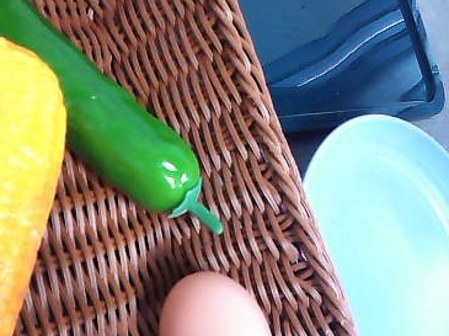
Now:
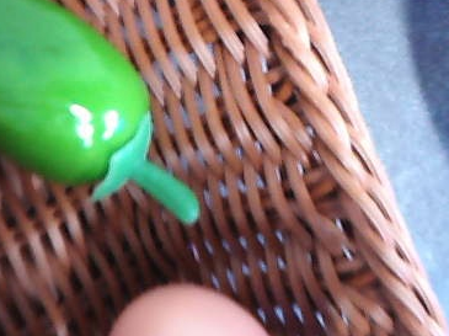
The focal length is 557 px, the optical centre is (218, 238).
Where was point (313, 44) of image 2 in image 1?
[282, 152]
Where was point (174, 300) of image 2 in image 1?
[205, 279]
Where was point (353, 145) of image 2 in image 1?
[301, 202]
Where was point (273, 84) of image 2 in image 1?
[262, 170]
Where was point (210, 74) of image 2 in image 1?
[229, 165]
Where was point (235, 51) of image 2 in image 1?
[244, 154]
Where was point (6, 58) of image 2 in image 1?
[143, 142]
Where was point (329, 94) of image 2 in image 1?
[290, 175]
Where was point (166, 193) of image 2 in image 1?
[207, 219]
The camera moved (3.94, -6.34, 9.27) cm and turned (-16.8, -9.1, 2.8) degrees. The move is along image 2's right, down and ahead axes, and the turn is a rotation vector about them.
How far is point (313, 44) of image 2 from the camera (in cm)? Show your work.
In image 1: (282, 152)
Lens distortion: small
With the camera's turn undone = (282, 152) rotated by (16.8, 9.1, -2.8) degrees = (377, -41)
Disparity in y = -41 − 44 = -85 px
Pixels from centre = -41 − 238 = -279 px
Depth = (focal length × move down − pixels from centre × move ahead) ÷ disparity = (557 × (-6.34) − (-279) × 9.27) ÷ (-85) = (-3531.38 − (-2586.33)) ÷ (-85) = -945.05 ÷ (-85) = 11.1 cm
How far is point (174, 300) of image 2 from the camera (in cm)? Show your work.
In image 1: (205, 279)
Lens distortion: small
With the camera's turn undone = (205, 279) rotated by (16.8, 9.1, -2.8) degrees = (293, 111)
Disparity in y = 111 − 300 = -189 px
Pixels from centre = 111 − 238 = -127 px
Depth = (focal length × move down − pixels from centre × move ahead) ÷ disparity = (557 × (-6.34) − (-127) × 9.27) ÷ (-189) = (-3531.38 − (-1177.29)) ÷ (-189) = -2354.09 ÷ (-189) = 12.5 cm
